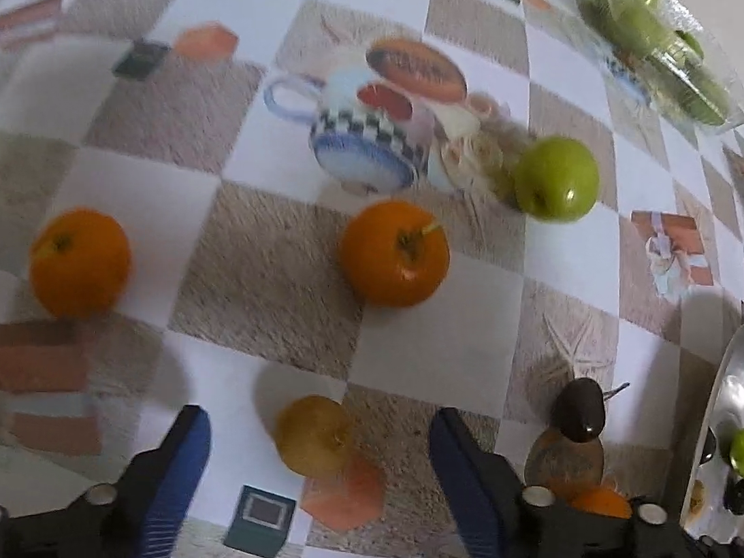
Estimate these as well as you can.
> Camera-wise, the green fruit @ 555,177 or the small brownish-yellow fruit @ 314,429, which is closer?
small brownish-yellow fruit
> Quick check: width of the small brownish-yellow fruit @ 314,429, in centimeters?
2.4
